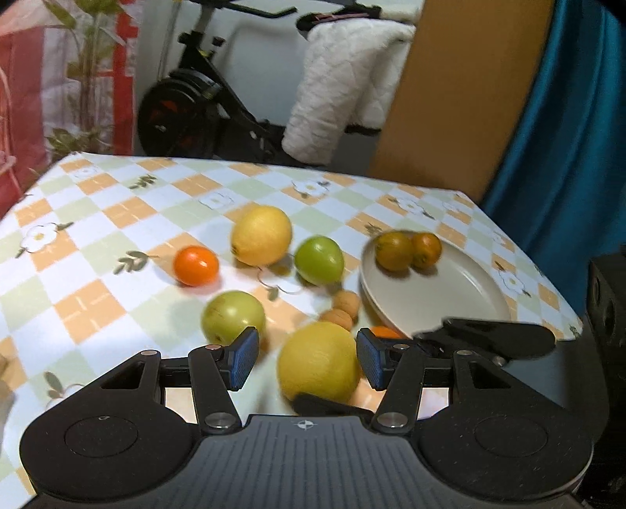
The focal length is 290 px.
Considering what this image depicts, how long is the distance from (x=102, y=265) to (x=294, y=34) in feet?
4.153

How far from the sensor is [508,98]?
0.486m

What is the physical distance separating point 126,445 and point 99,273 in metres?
0.245

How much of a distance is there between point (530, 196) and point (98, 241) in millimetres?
845

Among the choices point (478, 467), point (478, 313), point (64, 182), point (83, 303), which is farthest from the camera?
point (64, 182)

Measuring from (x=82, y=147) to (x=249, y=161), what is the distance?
25.73 inches

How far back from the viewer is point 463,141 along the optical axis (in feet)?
1.952

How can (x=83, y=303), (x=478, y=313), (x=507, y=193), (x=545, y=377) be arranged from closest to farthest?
(x=545, y=377) → (x=83, y=303) → (x=478, y=313) → (x=507, y=193)

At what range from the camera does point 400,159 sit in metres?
0.676

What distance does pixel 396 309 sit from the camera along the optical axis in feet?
0.916

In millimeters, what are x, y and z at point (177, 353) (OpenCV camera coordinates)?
(-96, 66, 196)

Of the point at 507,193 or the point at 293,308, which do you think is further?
the point at 507,193

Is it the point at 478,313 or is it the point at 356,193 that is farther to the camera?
the point at 356,193

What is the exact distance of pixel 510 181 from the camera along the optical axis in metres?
0.583

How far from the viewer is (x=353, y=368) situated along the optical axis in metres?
0.169

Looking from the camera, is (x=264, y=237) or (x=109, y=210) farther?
(x=109, y=210)

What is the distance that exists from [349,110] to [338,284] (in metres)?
0.654

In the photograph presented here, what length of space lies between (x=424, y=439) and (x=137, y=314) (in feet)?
0.754

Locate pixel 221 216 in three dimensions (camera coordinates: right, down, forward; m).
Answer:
(-0.102, -0.058, 0.337)

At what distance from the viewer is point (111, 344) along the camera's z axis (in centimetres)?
18.4

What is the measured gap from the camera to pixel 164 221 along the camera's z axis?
30.6 cm

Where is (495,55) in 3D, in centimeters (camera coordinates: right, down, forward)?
(43.7, -48.5, 43.4)

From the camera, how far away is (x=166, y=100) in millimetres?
1002
